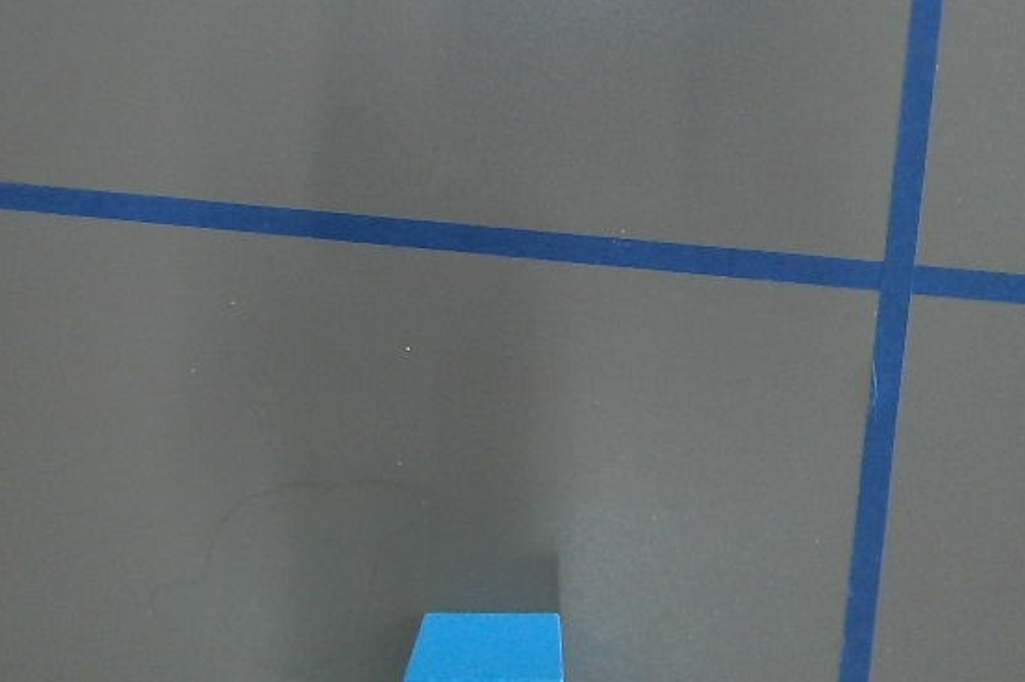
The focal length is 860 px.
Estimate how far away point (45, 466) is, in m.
0.318
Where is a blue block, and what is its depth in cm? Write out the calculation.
Location: (471, 656)
Opposite edges: (410, 657), (562, 657)
Size in the image = 562 - 410 = 152 px
Real size ~ 4.8 cm
Distance from the camera = focal length * real size / size in the image = 860 * 4.8 / 152 = 27.2 cm
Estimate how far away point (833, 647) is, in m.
0.296
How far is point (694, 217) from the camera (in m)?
0.298
